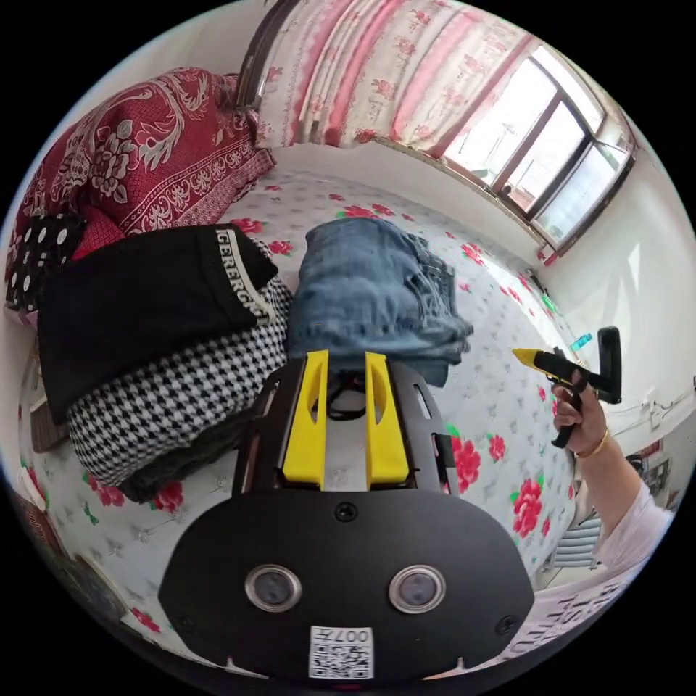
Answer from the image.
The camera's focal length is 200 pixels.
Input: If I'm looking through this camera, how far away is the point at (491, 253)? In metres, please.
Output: 1.403 metres, roughly.
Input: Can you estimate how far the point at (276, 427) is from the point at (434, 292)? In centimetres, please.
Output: Looks like 42.4 centimetres.
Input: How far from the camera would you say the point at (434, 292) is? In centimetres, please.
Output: 40.6 centimetres or so.
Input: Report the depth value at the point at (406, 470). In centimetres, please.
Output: 6.2 centimetres from the camera.
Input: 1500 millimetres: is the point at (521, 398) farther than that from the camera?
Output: no
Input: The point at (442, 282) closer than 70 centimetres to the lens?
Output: yes
